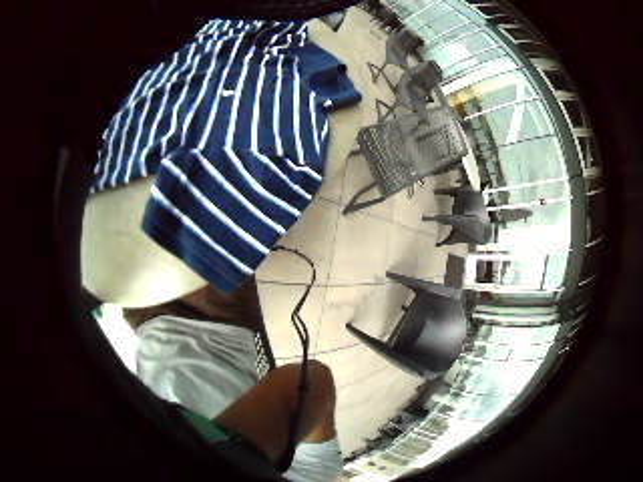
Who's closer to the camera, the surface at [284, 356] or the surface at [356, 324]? the surface at [284, 356]
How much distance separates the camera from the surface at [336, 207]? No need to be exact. 1130mm
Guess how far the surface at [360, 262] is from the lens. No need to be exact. 1231mm
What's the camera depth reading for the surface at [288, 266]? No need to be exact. 939mm
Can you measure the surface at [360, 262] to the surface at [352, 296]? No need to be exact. 294mm
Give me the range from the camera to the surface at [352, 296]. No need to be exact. 1188mm
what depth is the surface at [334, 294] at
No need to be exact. 1107mm
